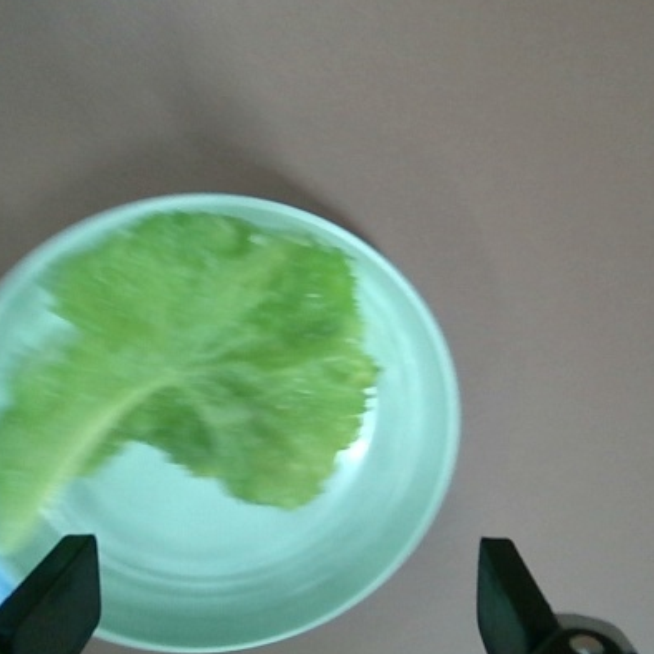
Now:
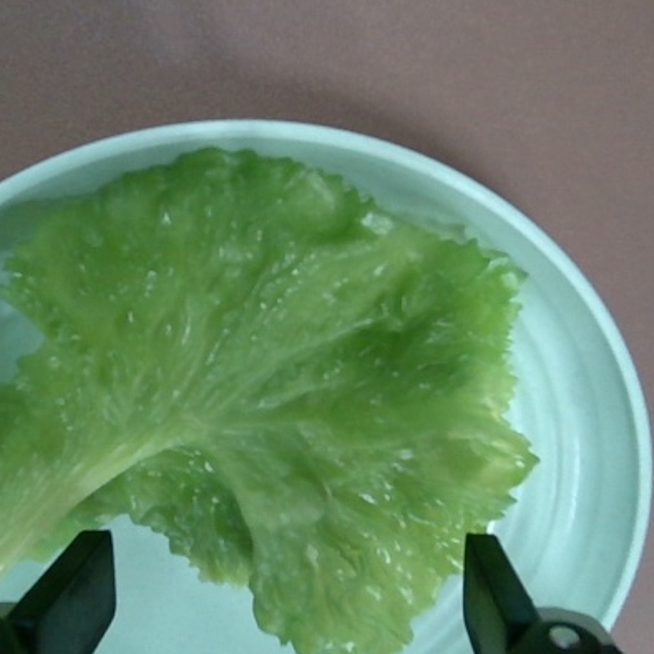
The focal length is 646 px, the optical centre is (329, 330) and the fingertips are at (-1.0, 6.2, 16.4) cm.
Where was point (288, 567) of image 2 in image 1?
[237, 452]
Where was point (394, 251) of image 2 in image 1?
[272, 255]
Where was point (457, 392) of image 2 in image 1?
[327, 335]
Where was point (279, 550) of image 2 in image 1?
[230, 443]
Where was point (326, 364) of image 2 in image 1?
[243, 327]
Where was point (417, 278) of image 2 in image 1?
[288, 269]
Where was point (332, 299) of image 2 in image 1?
[240, 288]
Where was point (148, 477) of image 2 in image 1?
[146, 411]
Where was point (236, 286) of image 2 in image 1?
[183, 288]
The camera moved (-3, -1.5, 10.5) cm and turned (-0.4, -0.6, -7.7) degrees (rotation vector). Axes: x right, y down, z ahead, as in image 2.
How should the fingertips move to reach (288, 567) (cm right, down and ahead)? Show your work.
In image 1: (237, 452)
Lens distortion: small
With the camera's turn undone = (237, 452) rotated by (0.4, 0.6, 7.7) degrees = (229, 434)
Parallax in y = 434 - 567 = -133 px
Pixels from centre = 434 - 330 = 104 px
Depth = (focal length * move down - pixels from centre * move ahead) / parallax = (646 * (-1.5) - 104 * 10.5) / (-133) = (-969 - 1092) / (-133) = -2061 / (-133) = 15.5 cm
Right of the camera = (x - centre x) * depth / focal length = (288 - 329) * 15.5 / 646 = -1.0 cm
Down from the camera = (y - centre y) * depth / focal length = (567 - 330) * 15.5 / 646 = 5.7 cm
Offset = (right, down, depth) - fingertips = (-1.0, 5.7, 15.5) - (-1.0, 6.2, 16.4) = (0.0, -0.5, -0.9) cm
Between the fingers? yes
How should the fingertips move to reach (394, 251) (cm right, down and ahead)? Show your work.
In image 1: (272, 255)
Lens distortion: small
With the camera's turn undone = (272, 255) rotated by (0.4, 0.6, 7.7) degrees = (290, 244)
Parallax in x = 290 - 394 = -104 px
Pixels from centre = 290 - 329 = -39 px
Depth = (focal length * move right - pixels from centre * move ahead) / parallax = (646 * (-3) - (-39) * 10.5) / (-104) = (-1938 - (-409.5)) / (-104) = -1528.5 / (-104) = 14.7 cm
Right of the camera = (x - centre x) * depth / focal length = (394 - 329) * 14.7 / 646 = 1.5 cm
Down from the camera = (y - centre y) * depth / focal length = (251 - 330) * 14.7 / 646 = -1.8 cm
Offset = (right, down, depth) - fingertips = (1.5, -1.8, 14.7) - (-1.0, 6.2, 16.4) = (2.5, -8.0, -1.7) cm
Between the fingers? no
